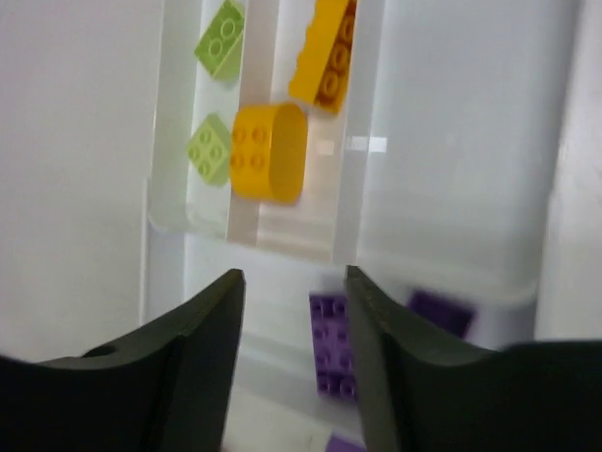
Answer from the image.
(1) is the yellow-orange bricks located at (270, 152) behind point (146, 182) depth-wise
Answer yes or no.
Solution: no
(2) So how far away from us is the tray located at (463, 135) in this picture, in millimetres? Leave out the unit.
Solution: 204
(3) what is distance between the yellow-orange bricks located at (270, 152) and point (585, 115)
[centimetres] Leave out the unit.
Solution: 15.8
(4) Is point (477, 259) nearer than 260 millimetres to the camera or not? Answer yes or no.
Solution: yes
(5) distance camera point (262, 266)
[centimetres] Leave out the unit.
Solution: 28.5
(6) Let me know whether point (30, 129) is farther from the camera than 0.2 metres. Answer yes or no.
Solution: yes
